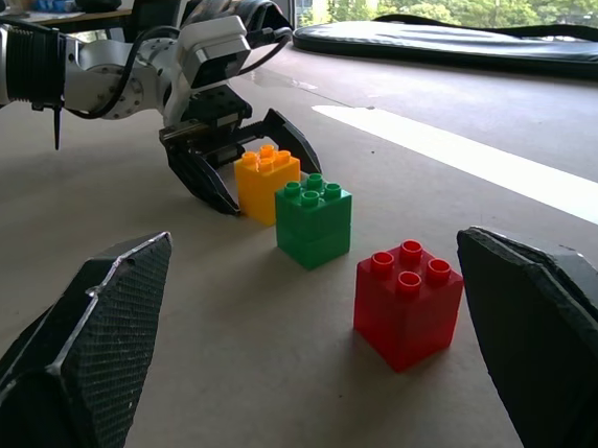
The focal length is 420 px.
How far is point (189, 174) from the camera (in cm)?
29.7
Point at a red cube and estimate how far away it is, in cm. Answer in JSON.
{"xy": [408, 302], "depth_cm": 15.7}
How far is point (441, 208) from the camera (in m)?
0.273
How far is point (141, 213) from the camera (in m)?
0.288
